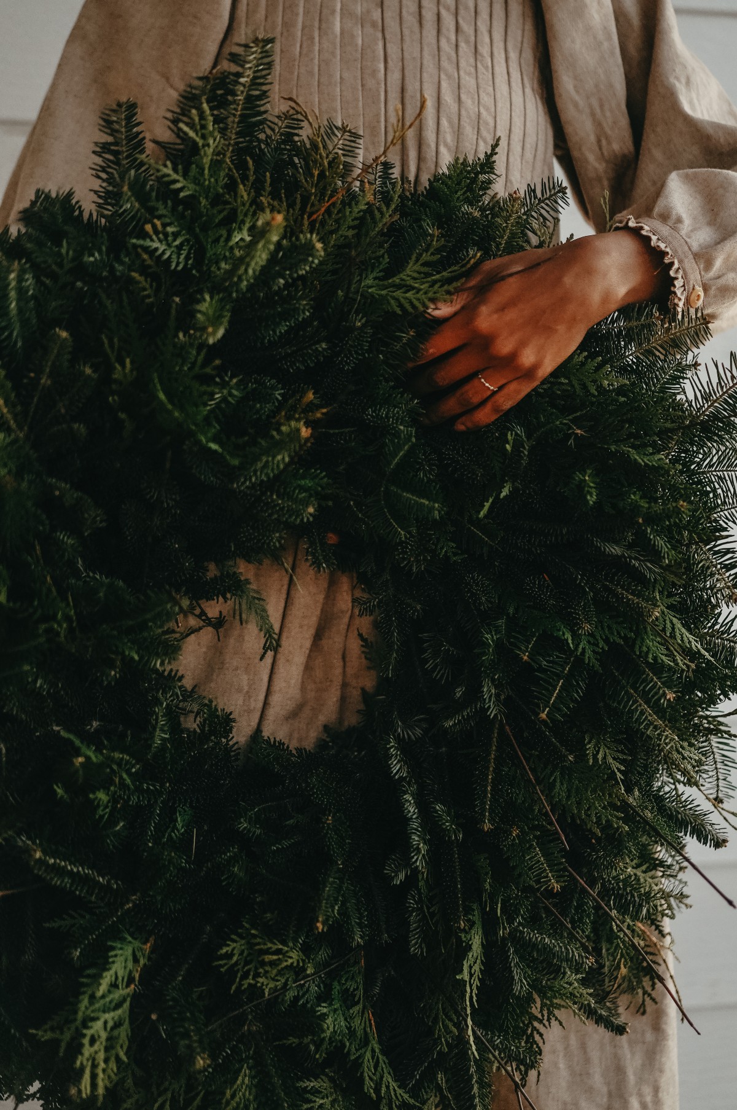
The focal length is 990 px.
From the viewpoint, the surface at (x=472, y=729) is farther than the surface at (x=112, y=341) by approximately 10.3 centimetres.
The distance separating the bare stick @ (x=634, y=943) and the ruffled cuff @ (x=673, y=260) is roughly 44.9 centimetres.
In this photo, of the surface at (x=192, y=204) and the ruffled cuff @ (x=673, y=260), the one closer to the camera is the surface at (x=192, y=204).
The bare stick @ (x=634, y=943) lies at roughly 63.2 centimetres from the camera.
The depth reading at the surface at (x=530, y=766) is 62.8 centimetres.
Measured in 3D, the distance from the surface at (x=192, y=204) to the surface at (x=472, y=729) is 36.9 centimetres.
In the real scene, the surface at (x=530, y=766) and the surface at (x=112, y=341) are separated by 35.9 centimetres, point to point.
